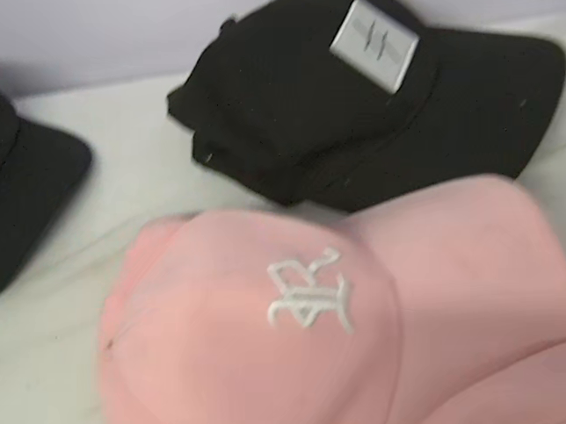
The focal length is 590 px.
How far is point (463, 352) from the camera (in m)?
0.28
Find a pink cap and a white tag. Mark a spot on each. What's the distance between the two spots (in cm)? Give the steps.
Pink cap: at (288, 336), depth ≈ 28.4 cm
White tag: at (377, 44), depth ≈ 38.7 cm
Gap in the image plane ≈ 17.9 cm
Depth gap = 38.7 - 28.4 = 10.3 cm
Distance = √(gap in the image plane² + depth gap²) = √(17.9² + 10.3²) = 20.7 cm
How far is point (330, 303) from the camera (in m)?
0.29
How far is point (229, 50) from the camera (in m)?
0.39
